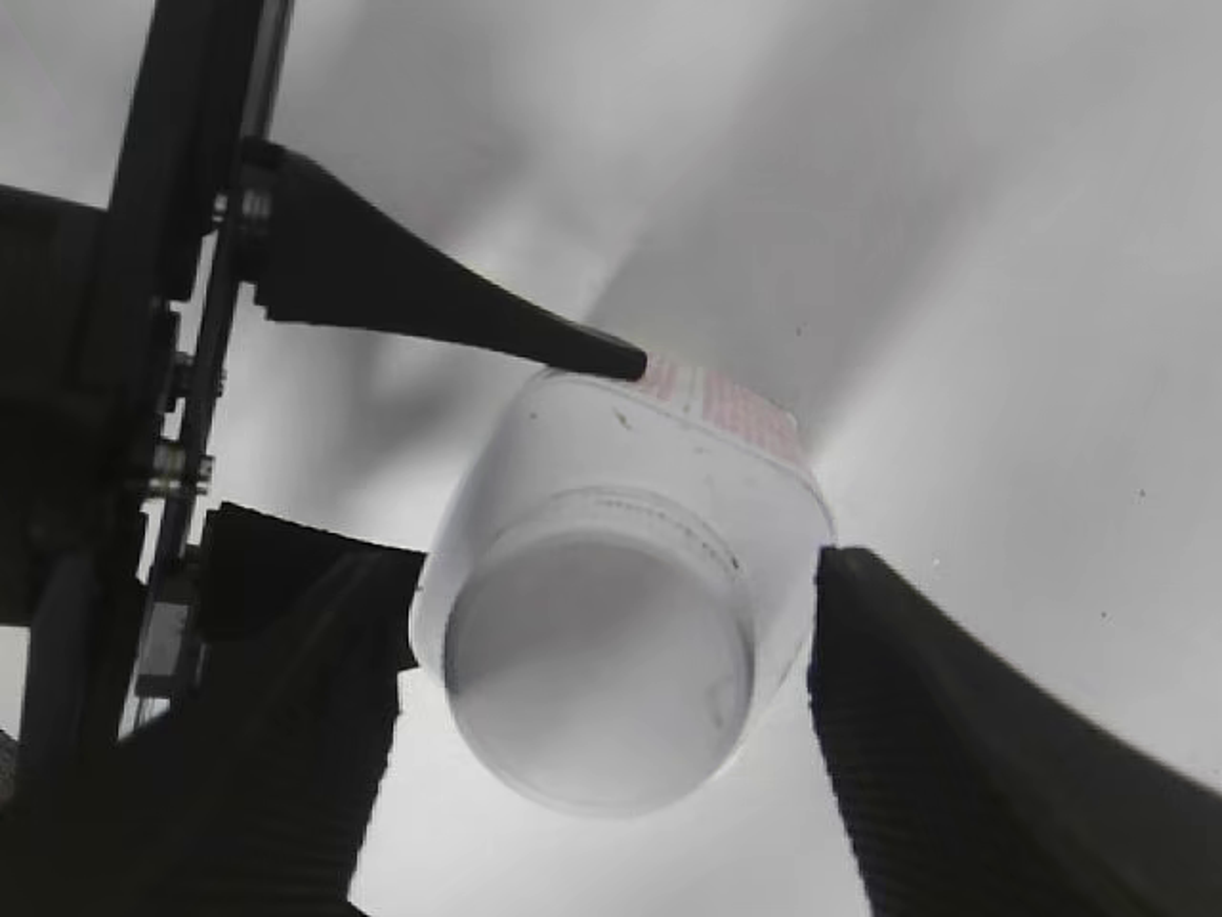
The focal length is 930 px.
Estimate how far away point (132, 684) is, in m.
0.162
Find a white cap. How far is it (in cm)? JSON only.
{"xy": [600, 667], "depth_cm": 11.7}
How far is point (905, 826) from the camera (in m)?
0.090
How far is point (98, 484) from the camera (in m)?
0.126
